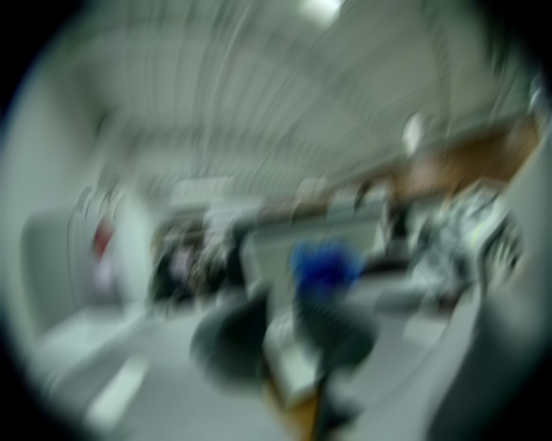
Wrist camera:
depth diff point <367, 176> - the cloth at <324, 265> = 3445 mm
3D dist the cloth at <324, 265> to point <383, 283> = 58 mm
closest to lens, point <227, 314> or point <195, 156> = point <227, 314>
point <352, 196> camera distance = 2059 mm
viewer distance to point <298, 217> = 236 mm
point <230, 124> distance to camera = 1590 mm
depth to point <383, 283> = 94 mm
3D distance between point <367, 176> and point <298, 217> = 4568 mm
